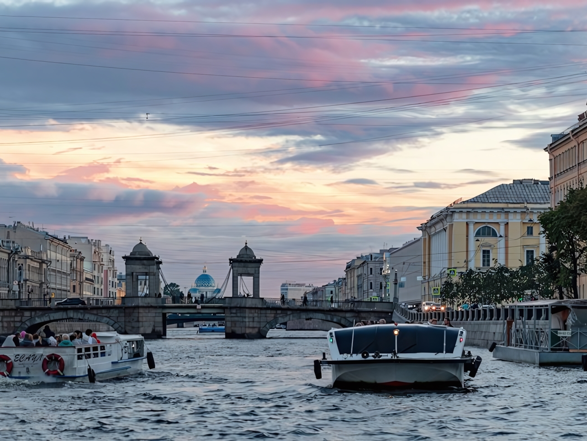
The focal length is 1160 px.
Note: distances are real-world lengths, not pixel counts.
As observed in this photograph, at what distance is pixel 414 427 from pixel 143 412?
8633 mm

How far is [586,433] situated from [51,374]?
20.6 metres

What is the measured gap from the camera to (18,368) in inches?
1654

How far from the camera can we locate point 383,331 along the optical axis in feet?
130

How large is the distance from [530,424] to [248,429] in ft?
25.1

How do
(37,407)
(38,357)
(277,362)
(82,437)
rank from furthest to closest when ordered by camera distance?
(277,362), (38,357), (37,407), (82,437)

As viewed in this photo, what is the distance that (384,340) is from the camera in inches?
1547

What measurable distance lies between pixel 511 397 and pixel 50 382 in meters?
16.5

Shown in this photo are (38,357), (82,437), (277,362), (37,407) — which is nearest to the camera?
(82,437)

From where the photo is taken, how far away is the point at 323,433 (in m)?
29.7

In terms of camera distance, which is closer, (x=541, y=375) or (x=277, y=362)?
(x=541, y=375)

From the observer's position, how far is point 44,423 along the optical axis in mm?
31687

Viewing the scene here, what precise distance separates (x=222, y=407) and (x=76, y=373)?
8546 millimetres

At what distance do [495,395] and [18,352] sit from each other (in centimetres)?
1713

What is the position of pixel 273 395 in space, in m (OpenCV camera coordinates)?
(-0.71, 6.17, 40.97)

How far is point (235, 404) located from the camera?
1488 inches

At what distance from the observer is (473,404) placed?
36319 millimetres

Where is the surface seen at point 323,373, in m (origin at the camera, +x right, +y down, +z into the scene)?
(1.37, 6.90, 52.59)

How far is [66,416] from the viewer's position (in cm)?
3347

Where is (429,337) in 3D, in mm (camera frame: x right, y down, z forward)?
(4632, 3985, 39604)

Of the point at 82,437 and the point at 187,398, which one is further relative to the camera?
the point at 187,398

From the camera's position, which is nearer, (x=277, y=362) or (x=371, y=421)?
(x=371, y=421)

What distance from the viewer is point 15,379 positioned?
137ft
